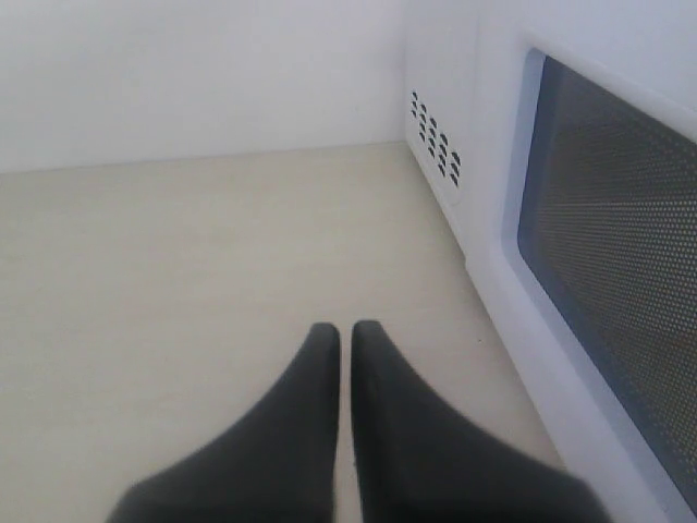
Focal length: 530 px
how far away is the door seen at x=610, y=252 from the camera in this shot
23.8cm
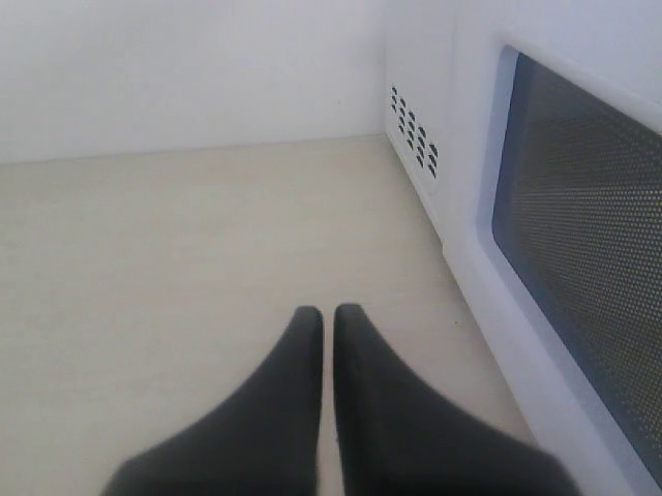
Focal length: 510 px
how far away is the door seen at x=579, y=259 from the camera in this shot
24.0cm
